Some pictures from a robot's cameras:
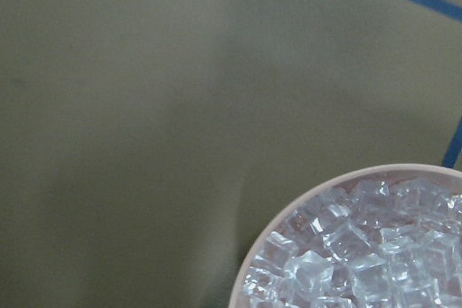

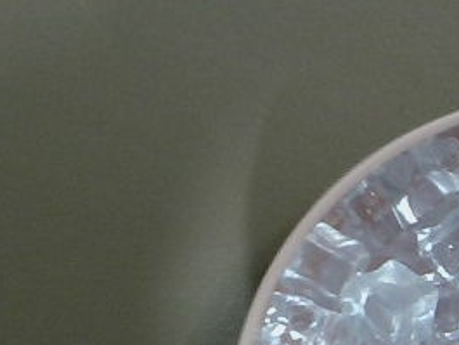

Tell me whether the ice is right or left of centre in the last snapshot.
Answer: right
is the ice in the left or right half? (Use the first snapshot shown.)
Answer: right
